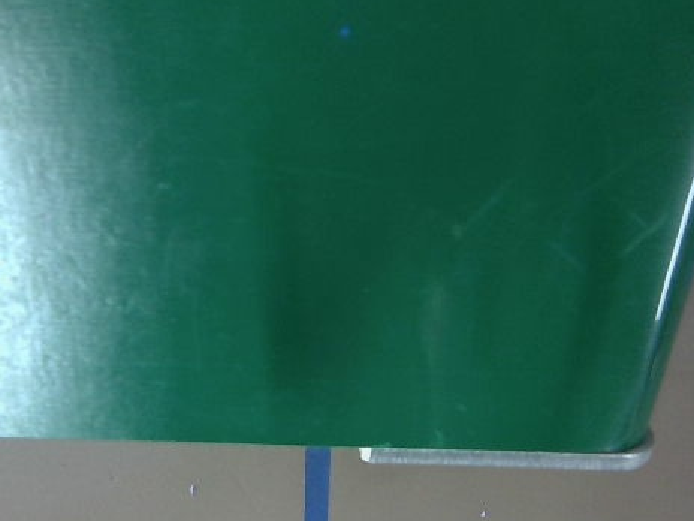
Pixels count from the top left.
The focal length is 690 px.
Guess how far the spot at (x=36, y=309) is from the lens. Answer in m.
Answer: 0.164
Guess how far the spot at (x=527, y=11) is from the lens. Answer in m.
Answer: 0.144
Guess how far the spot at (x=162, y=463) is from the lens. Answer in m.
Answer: 0.272
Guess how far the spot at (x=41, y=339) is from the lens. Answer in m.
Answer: 0.167
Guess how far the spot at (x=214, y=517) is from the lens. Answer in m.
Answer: 0.285
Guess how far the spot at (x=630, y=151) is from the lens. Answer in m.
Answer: 0.157
